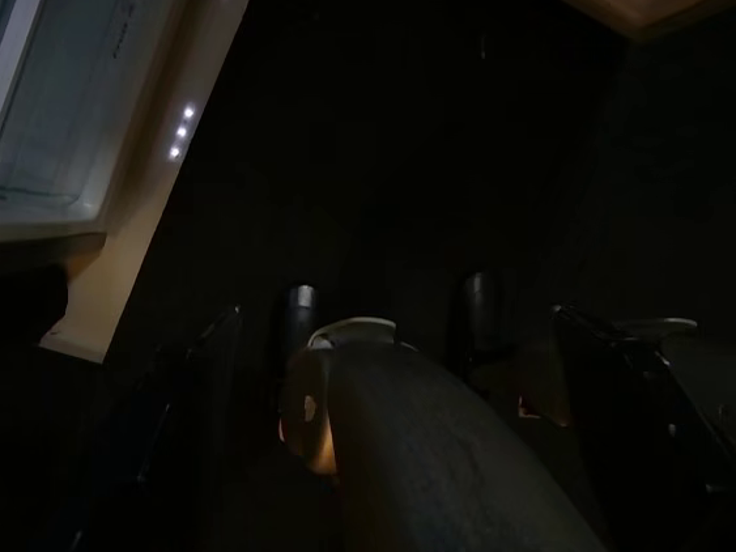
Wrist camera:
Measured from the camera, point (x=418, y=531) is 14 centimetres away.
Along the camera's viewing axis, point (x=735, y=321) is 81 centimetres out.
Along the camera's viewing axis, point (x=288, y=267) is 63 centimetres out.
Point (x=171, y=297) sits 60 centimetres from the camera.
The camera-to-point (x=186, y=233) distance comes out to 60 centimetres.
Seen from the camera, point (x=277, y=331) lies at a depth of 64 centimetres.
